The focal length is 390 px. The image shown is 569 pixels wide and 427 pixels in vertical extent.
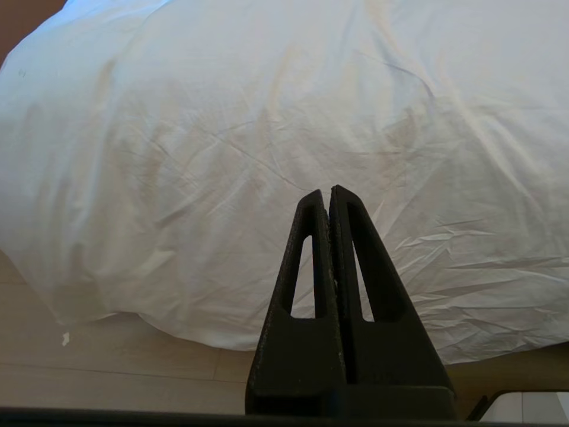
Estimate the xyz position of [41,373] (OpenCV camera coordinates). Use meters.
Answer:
(-0.500, 0.331, 0.812)

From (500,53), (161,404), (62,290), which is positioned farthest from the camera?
(161,404)

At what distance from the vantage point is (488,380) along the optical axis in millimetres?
713

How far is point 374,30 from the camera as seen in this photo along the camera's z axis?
1.404ft

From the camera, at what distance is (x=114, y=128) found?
43.3 cm

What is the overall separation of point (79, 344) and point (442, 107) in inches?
33.13

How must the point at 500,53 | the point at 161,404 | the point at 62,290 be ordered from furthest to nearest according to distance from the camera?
the point at 161,404, the point at 62,290, the point at 500,53

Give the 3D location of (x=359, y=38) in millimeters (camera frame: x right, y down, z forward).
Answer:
(82, -190, 424)

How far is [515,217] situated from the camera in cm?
38.5

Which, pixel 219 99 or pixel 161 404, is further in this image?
pixel 161 404

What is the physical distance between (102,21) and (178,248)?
0.30 meters

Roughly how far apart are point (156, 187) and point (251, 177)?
11.2 cm

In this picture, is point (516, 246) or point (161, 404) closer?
point (516, 246)

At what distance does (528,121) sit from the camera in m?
0.37

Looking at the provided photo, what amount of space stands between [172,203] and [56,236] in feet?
0.57

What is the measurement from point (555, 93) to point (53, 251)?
1.978 ft

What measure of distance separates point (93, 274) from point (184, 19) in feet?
1.12

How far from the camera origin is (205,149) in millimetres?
422

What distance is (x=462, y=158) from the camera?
37.9cm

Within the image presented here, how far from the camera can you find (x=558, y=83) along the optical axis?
0.37 metres

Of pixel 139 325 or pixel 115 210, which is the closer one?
pixel 115 210

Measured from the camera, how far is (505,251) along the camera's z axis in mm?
405

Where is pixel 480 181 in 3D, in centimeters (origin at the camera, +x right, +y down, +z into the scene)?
(19.4, -3.1, 38.1)
